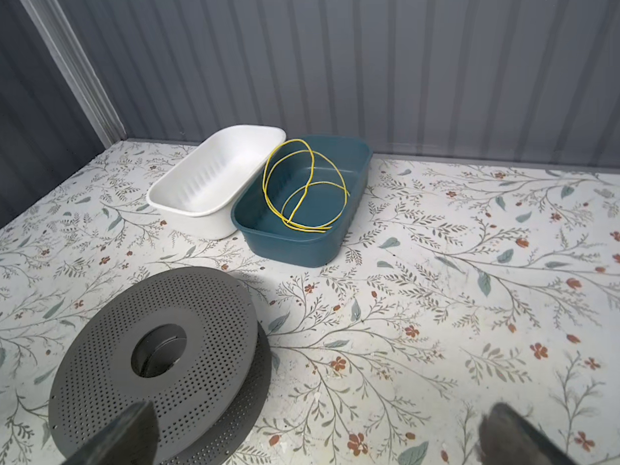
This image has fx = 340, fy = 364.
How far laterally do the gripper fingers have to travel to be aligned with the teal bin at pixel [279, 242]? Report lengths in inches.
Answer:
1.9 in left.
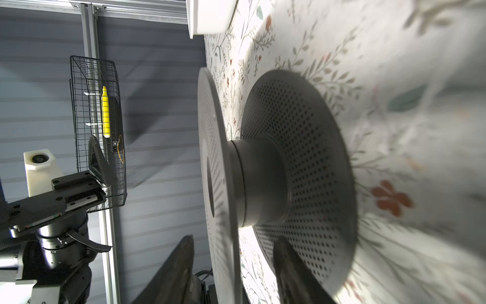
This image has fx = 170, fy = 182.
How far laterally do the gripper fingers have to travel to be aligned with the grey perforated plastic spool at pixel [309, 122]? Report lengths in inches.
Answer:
2.0 in right.
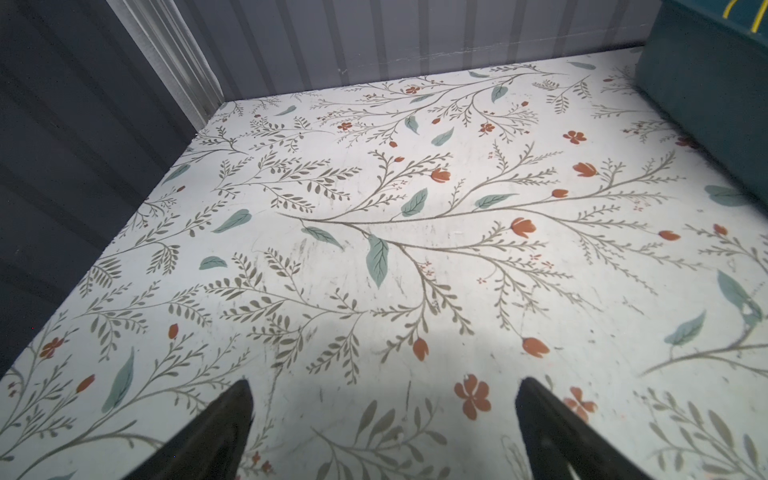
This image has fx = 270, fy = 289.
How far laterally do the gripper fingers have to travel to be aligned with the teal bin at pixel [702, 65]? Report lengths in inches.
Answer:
8.7 in right.
